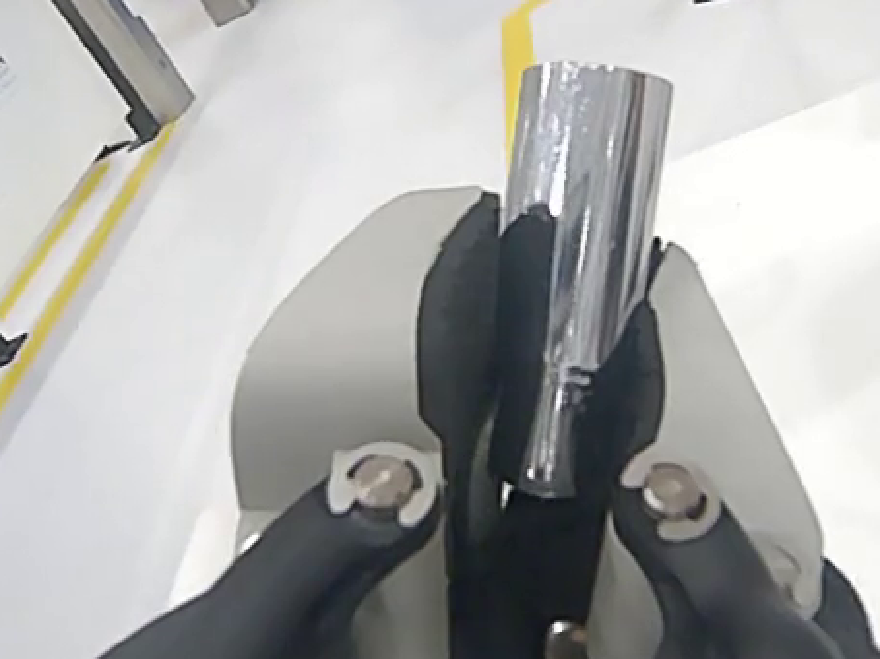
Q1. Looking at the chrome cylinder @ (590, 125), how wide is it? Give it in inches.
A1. Roughly 0.7 in

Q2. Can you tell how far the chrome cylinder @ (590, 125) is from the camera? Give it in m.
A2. Roughly 0.108 m

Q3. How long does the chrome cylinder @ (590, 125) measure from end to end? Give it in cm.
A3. Roughly 5.1 cm

